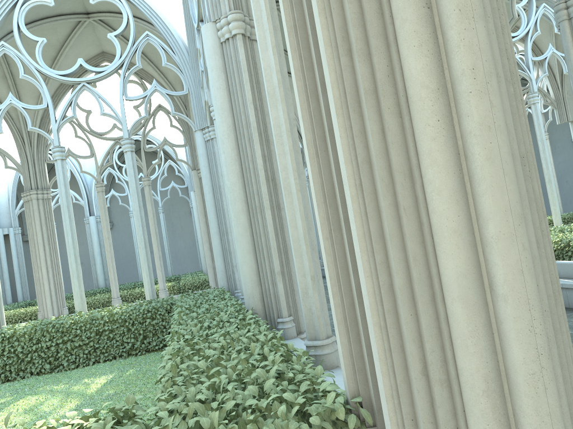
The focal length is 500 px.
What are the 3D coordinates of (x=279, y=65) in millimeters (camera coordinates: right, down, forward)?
(-54, -1154, 3825)

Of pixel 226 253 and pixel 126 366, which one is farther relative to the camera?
pixel 226 253

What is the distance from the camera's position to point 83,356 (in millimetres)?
8292

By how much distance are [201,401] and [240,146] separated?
316cm

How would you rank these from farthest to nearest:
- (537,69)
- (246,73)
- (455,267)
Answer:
(537,69) → (246,73) → (455,267)

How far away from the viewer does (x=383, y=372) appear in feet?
5.16

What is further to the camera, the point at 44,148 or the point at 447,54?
the point at 44,148

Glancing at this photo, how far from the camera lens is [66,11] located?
11.4m

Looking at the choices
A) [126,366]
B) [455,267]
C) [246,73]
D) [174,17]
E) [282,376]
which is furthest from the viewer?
[174,17]

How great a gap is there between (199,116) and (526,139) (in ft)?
28.8

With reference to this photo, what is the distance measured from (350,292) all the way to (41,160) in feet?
45.2

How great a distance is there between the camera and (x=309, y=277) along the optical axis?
12.2 ft

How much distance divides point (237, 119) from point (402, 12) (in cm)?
395

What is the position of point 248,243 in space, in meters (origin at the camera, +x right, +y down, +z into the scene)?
(-0.41, 0.31, 5.27)

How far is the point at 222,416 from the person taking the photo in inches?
84.2

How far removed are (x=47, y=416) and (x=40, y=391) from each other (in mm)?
1586

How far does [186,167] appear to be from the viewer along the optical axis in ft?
74.6

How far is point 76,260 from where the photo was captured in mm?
9325

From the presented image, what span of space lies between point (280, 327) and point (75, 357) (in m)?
4.93

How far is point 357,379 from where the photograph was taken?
6.40 feet

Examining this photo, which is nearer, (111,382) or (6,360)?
(111,382)

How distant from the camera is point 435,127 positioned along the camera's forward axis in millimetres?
1466

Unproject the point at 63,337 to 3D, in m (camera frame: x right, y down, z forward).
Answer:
(-3.70, 2.05, 8.23)
